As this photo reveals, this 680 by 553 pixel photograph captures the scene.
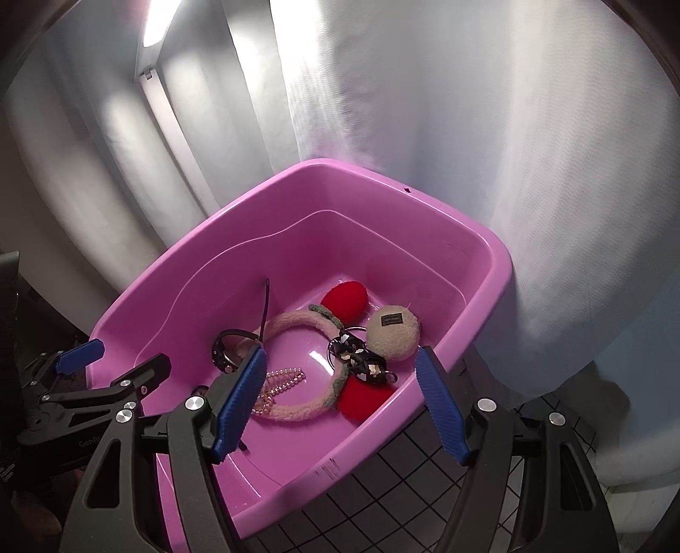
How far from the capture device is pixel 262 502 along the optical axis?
0.314ft

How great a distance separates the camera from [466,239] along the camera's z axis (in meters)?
0.184

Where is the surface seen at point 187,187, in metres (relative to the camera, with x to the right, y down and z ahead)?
(-0.289, -0.190, 0.404)

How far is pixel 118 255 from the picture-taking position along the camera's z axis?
0.357m

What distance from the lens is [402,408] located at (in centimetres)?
11.8

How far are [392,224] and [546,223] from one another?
15.7 cm

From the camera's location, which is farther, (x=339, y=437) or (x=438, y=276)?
(x=339, y=437)

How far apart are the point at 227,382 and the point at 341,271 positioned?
12.24 inches

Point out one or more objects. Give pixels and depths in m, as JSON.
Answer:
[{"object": "pink plastic basin", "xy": [467, 242], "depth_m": 0.185}, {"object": "black watch", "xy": [229, 345], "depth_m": 0.324}, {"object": "black patterned bow", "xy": [361, 355], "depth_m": 0.270}, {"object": "fuzzy pink headband", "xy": [297, 323], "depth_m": 0.354}]

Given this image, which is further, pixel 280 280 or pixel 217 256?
pixel 280 280

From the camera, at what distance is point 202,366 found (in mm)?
320

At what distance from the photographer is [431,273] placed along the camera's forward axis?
0.242 metres

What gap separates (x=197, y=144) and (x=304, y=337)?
0.360 m

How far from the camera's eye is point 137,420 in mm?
62

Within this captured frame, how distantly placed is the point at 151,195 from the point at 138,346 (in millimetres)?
248

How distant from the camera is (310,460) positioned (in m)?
0.257

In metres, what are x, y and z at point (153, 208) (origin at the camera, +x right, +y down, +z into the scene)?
(-0.314, -0.134, 0.340)
